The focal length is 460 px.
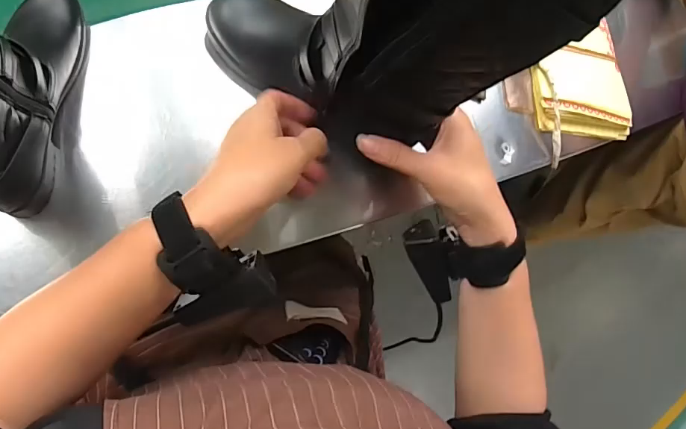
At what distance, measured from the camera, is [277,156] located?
0.908ft

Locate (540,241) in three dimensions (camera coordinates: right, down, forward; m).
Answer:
(0.500, 0.068, 1.066)

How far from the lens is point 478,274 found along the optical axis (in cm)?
35.4

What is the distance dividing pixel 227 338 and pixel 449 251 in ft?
0.67

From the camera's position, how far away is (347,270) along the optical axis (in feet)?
1.83

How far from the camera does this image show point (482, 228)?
13.26 inches

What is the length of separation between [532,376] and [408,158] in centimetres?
22.3

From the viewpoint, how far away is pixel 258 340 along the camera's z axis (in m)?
0.39

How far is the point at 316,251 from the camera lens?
0.54 m

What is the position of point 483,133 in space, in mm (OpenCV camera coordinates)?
(150, -82, 459)

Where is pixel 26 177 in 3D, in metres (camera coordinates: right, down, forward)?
(-0.223, -0.026, 0.269)

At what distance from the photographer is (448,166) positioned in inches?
12.94

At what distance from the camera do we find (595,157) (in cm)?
85.5

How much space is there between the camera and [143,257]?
0.823 feet
